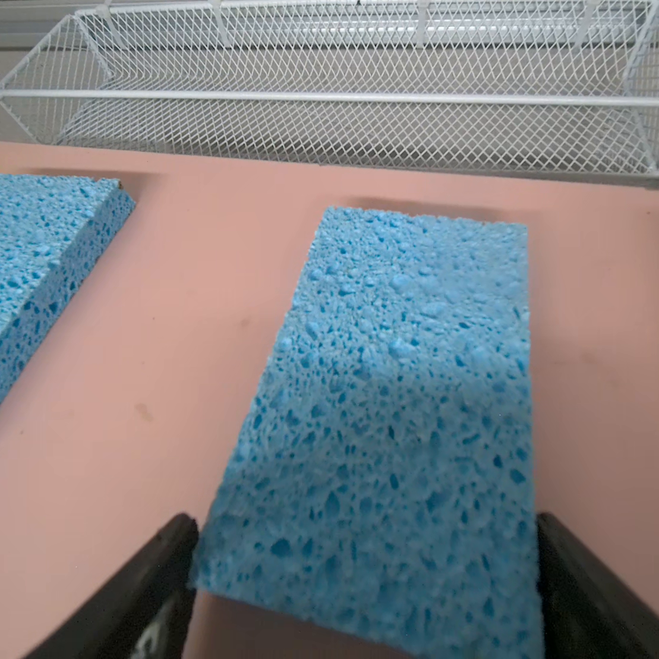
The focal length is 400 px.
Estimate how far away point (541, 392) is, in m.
0.12
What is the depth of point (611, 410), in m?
0.12
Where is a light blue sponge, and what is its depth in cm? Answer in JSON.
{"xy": [370, 529], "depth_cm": 8.4}
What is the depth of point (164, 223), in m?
0.18
